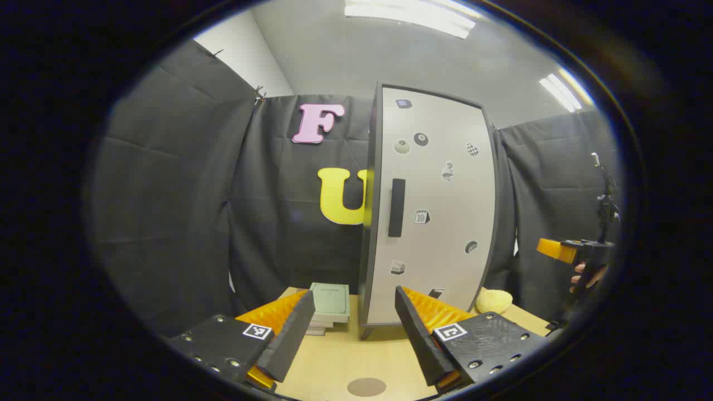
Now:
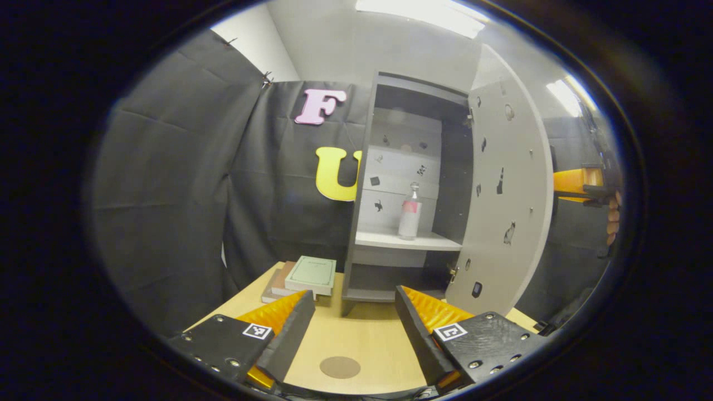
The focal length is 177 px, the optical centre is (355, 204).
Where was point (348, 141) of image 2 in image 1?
[351, 159]
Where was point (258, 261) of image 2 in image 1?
[267, 288]
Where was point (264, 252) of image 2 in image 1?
[273, 278]
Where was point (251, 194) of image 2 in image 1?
[254, 221]
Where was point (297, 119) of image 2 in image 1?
[295, 138]
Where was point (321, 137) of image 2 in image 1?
[322, 156]
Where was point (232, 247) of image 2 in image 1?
[239, 275]
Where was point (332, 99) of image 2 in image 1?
[329, 114]
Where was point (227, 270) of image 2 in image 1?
[236, 295]
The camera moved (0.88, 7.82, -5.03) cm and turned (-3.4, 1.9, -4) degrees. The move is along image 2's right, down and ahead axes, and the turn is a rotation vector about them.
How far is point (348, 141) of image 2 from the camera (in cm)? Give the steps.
In image 1: (351, 159)
Lens distortion: too large to triangulate
Depth by eye ≈ 94.9 cm
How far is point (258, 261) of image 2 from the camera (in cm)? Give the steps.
In image 1: (267, 288)
Lens distortion: too large to triangulate
Depth by eye ≈ 87.9 cm
